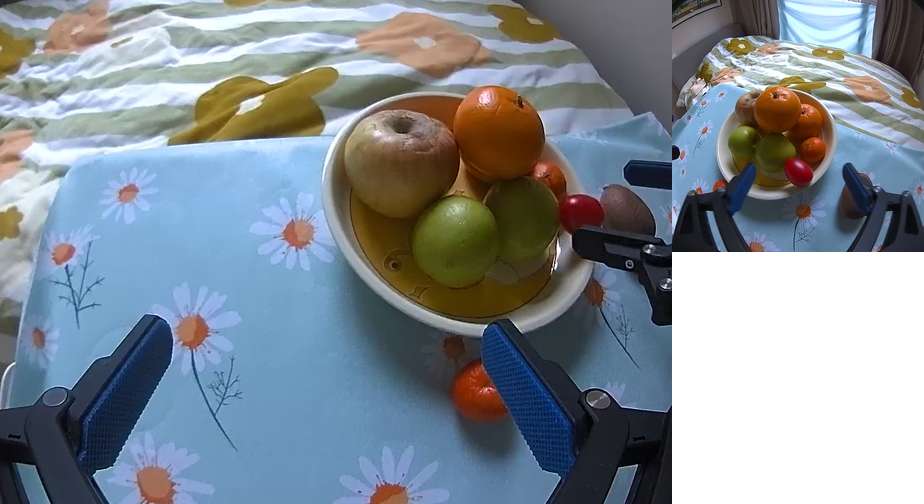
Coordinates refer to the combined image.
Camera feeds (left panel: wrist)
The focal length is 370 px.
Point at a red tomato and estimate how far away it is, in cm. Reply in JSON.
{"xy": [580, 211], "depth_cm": 20.6}
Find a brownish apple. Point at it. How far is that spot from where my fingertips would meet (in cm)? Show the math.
Where the fingertips would meet: pixel (327, 309), depth ≈ 13.1 cm
Brownish apple: pixel (401, 163), depth ≈ 20.1 cm
Ahead = object depth - fingertip depth = 20.1 - 13.1 = 7.0 cm
Right of the fingertips ≈ 4.0 cm
Down from the fingertips ≈ -6.3 cm
Straight-line distance = √(ahead² + right² + down²) = √(7.0² + 4.0² + (-6.3)²) = 10.2 cm
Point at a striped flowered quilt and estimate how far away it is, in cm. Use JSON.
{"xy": [212, 46], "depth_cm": 71.4}
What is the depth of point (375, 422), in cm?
18.2
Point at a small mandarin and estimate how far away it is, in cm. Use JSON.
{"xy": [479, 392], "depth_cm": 16.6}
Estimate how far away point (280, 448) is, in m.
0.17
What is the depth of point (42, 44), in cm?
74.8
